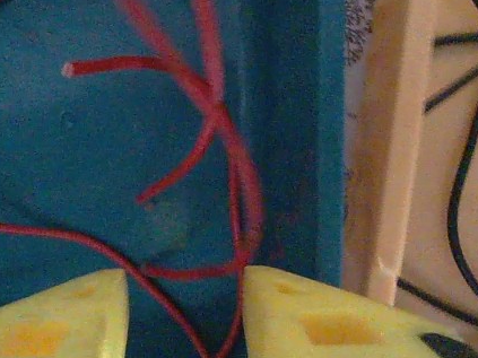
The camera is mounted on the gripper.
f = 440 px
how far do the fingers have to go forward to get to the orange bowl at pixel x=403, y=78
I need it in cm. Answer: 2.0 centimetres along the approach axis.
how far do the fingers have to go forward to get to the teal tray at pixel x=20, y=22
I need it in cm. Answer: 9.6 centimetres along the approach axis.
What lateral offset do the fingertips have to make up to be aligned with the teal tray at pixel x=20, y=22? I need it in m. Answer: That's 0.060 metres left.
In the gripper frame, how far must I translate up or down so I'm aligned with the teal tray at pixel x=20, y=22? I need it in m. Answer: The gripper should go 0.036 metres up.
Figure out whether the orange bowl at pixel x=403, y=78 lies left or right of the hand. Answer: Confirmed: right.
